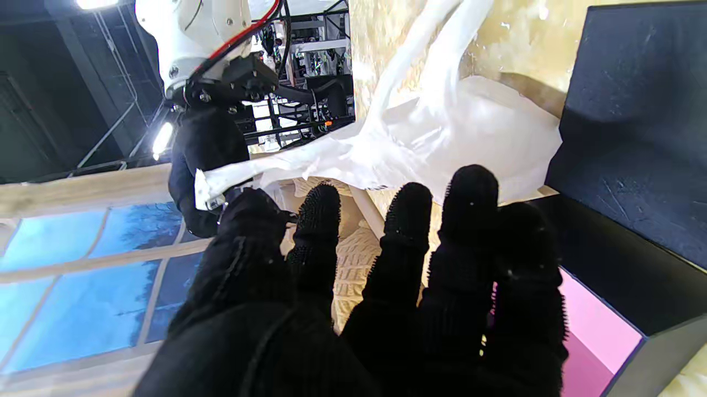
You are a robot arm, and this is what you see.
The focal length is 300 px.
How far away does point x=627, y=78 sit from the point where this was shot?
Close to 18 centimeters.
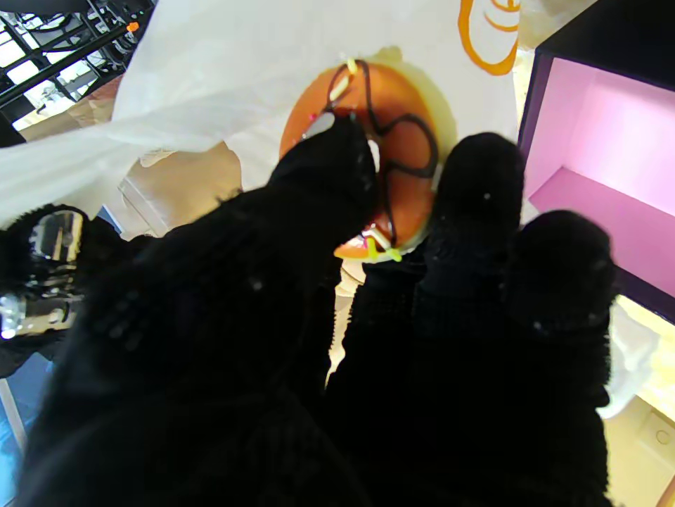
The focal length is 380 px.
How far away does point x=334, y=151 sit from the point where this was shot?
Close to 9 centimeters.
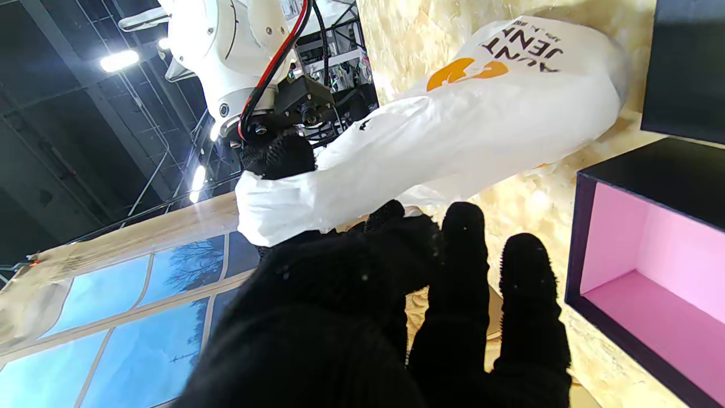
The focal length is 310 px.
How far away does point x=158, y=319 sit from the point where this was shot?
Close to 68 centimeters.
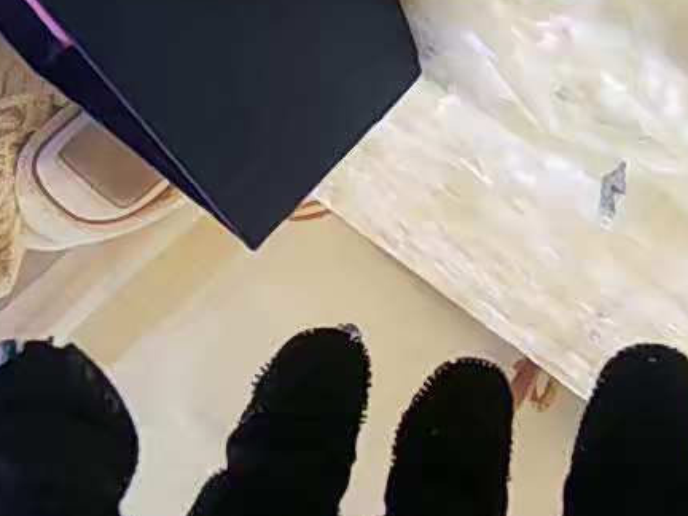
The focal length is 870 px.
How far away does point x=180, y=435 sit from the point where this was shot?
Close to 52 centimeters.
